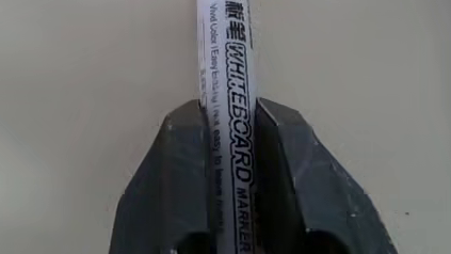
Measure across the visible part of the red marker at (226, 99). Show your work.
True size: about 1.2 cm
Edges: (200, 101), (255, 98)
Size in the image = sqrt((255 - 200)^2 + (101 - 98)^2) = 55 px
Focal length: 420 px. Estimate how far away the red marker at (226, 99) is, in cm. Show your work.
Distance from the camera = focal length * true size / size in the image = 420 * 1.2 / 55 = 9.2 cm
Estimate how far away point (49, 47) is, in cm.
11.2
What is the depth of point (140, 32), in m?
0.11
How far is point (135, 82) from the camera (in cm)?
10.5
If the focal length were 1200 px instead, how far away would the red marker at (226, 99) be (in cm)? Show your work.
Distance from the camera = focal length * true size / size in the image = 1200 * 1.2 / 55 = 26.2 cm
